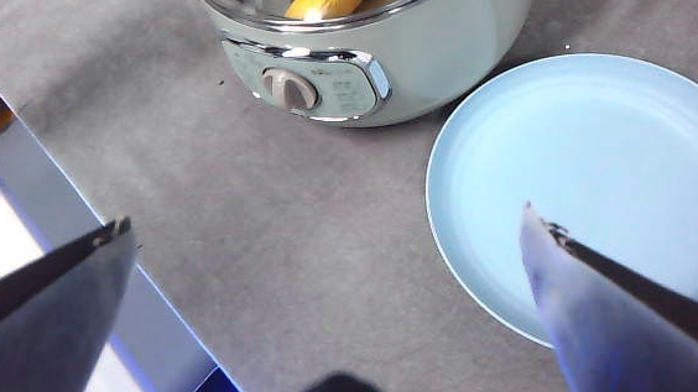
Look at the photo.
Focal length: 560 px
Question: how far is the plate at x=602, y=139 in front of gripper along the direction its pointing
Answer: Roughly 23.3 cm.

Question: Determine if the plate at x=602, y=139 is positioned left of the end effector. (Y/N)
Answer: N.

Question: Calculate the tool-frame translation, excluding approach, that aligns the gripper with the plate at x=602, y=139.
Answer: Right by 18.2 cm, down by 7.4 cm.

